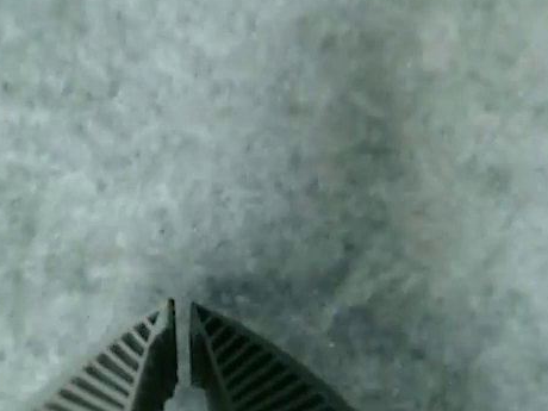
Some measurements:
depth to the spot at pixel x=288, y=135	6.7 in.
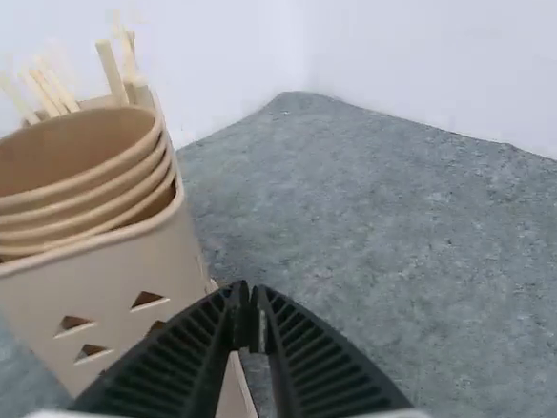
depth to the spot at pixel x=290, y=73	23.7 in.
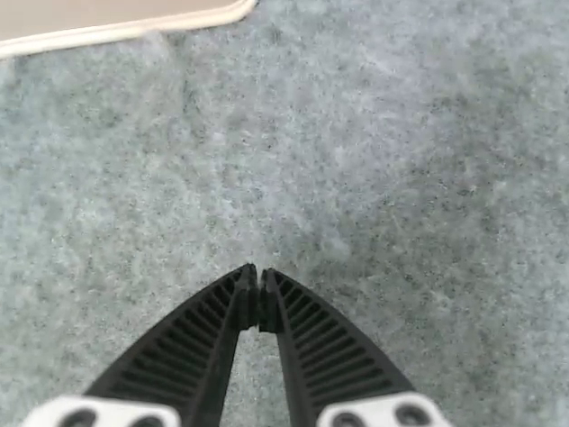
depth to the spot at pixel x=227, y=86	6.9 in.
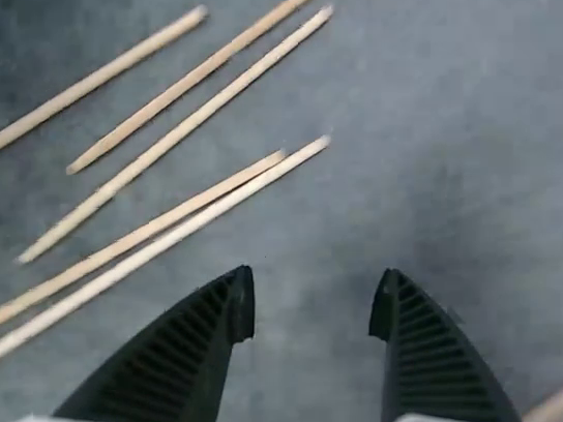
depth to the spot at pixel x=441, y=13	10.4 in.
